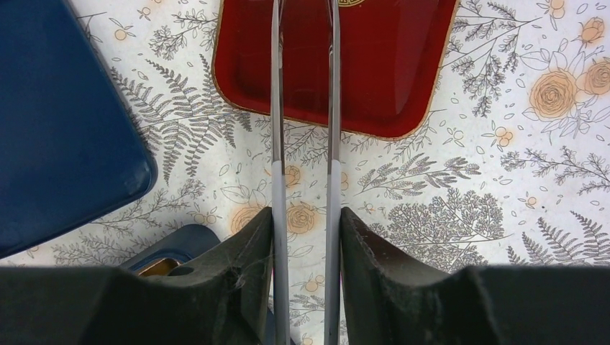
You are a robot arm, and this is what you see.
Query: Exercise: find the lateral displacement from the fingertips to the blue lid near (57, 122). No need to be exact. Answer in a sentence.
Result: I'd say 205 millimetres left.
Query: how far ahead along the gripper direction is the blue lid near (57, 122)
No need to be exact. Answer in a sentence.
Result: That'd be 114 millimetres.
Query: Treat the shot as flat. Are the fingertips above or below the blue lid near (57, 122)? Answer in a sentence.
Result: In the shot, the fingertips are below the blue lid near (57, 122).
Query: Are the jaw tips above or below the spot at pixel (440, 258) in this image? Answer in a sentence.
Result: The jaw tips appear above the spot at pixel (440, 258) in the image.
